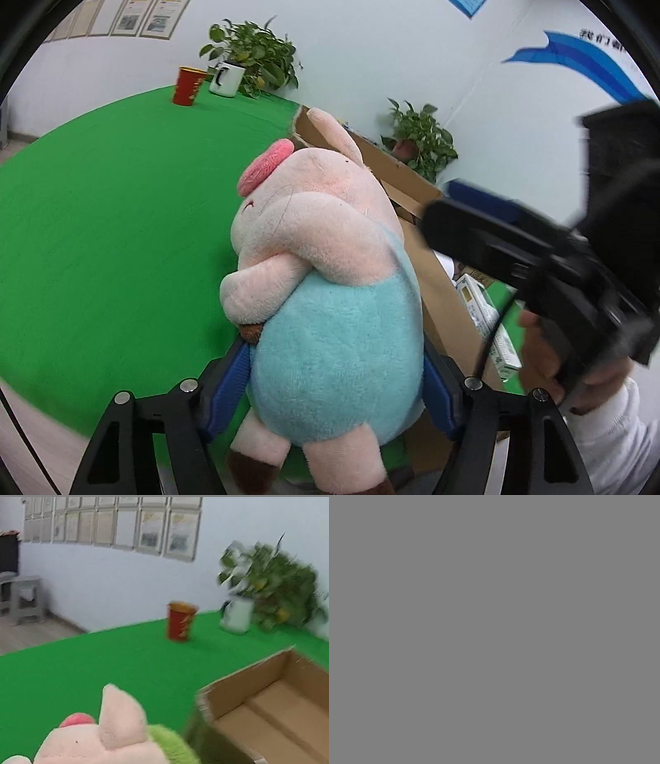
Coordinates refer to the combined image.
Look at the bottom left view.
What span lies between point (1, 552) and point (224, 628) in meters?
2.930

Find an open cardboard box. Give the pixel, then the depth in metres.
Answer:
(243,681), 0.404 metres

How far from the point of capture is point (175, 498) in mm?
1637

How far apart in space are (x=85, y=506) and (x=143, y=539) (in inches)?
26.60

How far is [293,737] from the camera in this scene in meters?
0.373

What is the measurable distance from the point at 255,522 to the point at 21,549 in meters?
2.586

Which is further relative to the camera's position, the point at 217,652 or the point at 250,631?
the point at 250,631

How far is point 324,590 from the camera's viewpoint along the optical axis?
3.761 ft

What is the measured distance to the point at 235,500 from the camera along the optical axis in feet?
4.595

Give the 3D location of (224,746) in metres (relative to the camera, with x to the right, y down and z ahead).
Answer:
(0.066, 0.116, 0.258)

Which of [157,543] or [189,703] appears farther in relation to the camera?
[157,543]

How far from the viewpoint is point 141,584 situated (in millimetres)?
1911

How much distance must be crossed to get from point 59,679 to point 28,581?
2.372 metres

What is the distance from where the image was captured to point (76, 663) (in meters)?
0.505

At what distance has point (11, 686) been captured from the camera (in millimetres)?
398

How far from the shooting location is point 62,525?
88.80 inches

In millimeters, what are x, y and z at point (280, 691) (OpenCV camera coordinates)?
(239, 108, 504)

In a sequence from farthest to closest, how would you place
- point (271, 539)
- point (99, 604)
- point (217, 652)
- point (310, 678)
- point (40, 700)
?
point (99, 604) > point (271, 539) > point (217, 652) > point (310, 678) > point (40, 700)
